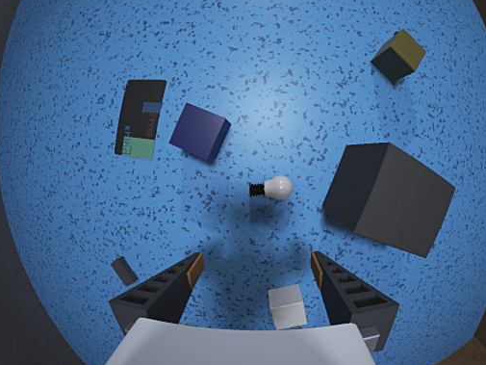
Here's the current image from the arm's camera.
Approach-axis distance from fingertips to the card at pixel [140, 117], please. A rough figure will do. 0.07 metres
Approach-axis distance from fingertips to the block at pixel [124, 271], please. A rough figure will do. 0.07 metres
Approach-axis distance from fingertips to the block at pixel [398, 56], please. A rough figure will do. 0.04 metres
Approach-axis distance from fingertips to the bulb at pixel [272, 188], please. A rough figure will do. 0.06 metres
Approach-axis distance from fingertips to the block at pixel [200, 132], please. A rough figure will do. 0.04 metres
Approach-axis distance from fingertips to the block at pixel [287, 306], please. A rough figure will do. 0.05 metres
